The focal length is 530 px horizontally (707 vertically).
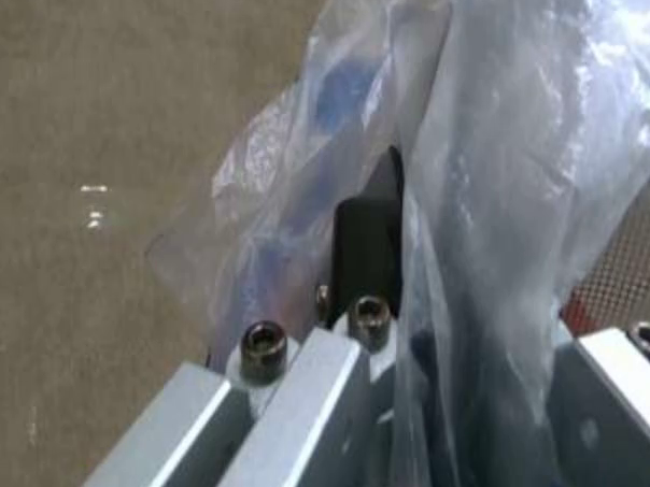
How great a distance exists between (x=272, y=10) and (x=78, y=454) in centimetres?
59.2

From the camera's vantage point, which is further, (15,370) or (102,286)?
(102,286)

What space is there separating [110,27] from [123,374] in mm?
361

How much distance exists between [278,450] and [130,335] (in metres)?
0.508

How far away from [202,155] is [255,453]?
2.063 ft

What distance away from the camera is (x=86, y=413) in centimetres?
49.9

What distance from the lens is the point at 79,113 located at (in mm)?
621

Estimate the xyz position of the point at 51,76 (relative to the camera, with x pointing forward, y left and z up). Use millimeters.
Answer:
(625, 316, 146)

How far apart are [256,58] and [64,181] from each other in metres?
0.324

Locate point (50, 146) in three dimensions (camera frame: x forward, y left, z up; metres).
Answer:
(0.589, 0.296, 0.080)

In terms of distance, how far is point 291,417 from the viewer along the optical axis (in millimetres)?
77

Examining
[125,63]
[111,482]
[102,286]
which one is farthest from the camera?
[125,63]

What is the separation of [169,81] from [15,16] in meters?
0.179

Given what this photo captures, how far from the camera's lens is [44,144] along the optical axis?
0.586 metres

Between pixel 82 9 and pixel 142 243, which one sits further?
pixel 82 9

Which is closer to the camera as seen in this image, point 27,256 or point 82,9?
point 27,256

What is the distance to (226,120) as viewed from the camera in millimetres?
720

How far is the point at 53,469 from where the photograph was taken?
471 millimetres

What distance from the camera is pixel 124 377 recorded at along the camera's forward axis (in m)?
0.526

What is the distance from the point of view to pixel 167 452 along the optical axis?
0.247ft

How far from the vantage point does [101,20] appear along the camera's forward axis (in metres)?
0.695

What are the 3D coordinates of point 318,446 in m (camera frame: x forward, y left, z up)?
(0.074, 0.001, -0.021)

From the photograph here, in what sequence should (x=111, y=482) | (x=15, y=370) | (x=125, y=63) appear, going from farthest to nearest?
(x=125, y=63)
(x=15, y=370)
(x=111, y=482)
